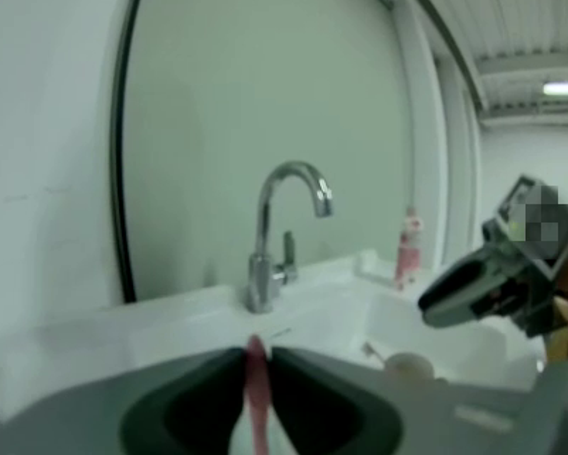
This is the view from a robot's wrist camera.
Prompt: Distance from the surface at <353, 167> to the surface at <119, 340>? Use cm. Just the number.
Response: 91.1

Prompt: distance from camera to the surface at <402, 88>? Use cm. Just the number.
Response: 120.1

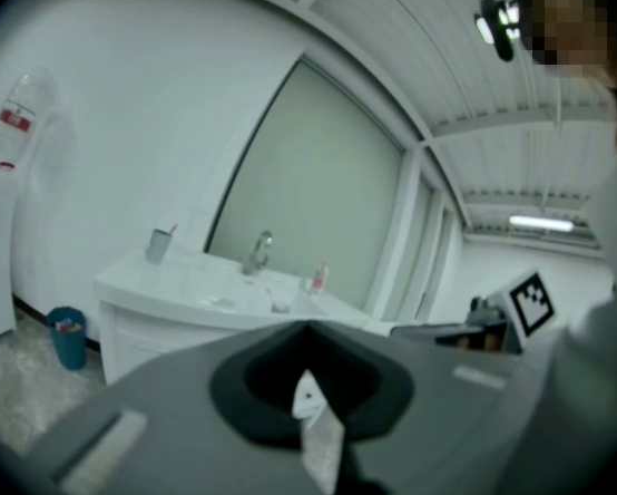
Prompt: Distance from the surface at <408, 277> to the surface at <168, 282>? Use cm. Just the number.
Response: 255.7

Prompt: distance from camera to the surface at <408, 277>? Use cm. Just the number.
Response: 217.9

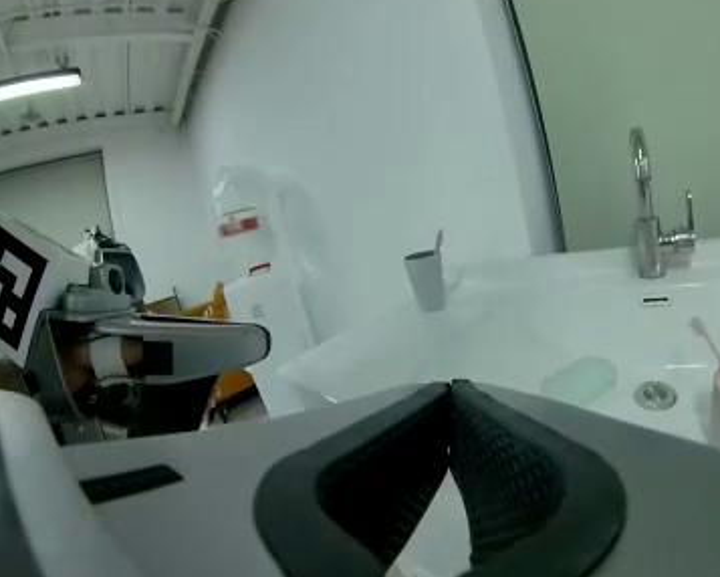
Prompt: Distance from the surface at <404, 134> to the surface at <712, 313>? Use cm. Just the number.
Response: 81.3

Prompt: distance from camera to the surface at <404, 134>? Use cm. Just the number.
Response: 77.1

